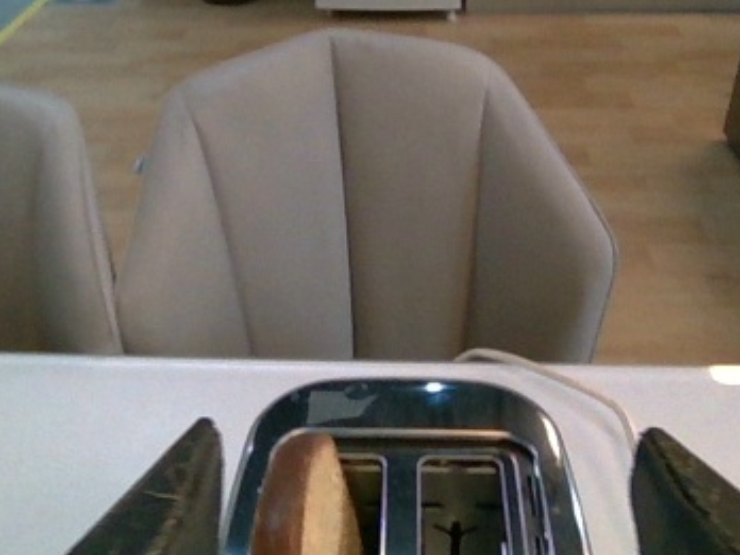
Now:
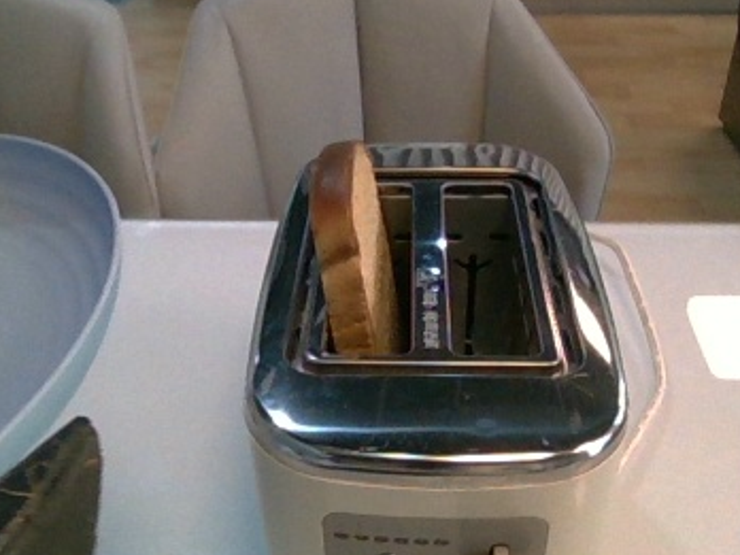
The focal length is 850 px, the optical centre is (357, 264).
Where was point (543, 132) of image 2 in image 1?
[538, 233]
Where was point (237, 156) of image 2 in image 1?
[207, 267]
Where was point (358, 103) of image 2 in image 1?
[340, 201]
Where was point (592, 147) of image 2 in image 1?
[593, 255]
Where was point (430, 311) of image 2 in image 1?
out of view
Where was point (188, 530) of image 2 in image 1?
out of view
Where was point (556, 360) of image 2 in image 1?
out of view
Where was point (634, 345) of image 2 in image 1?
hidden
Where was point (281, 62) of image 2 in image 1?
[255, 162]
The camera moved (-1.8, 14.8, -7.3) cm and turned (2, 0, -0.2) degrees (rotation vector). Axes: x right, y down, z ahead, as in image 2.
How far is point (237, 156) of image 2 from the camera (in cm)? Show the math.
Same point in image 1: (207, 267)
Lens distortion: small
Corrected for the turn = (207, 267) rotated by (-2, 0, 0.2) degrees = (207, 296)
Shift in y = 296 - 156 = 140 px
Pixels from centre = 296 - 264 = 32 px
Depth = (focal length × move down - pixels from centre × move ahead) / shift = (850 × 14.8 - 32 × (-7.3)) / 140 = (12580 - (-233.6)) / 140 = 12813.6 / 140 = 91.5 cm
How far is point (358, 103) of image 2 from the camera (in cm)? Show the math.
Same point in image 1: (340, 201)
Lens distortion: small
Corrected for the turn = (340, 201) rotated by (-2, 0, 0.2) degrees = (340, 231)
Shift in y = 231 - 103 = 128 px
Pixels from centre = 231 - 264 = -33 px
Depth = (focal length × move down - pixels from centre × move ahead) / shift = (850 × 14.8 - (-33) × (-7.3)) / 128 = (12580 - 240.9) / 128 = 12339.1 / 128 = 96.4 cm
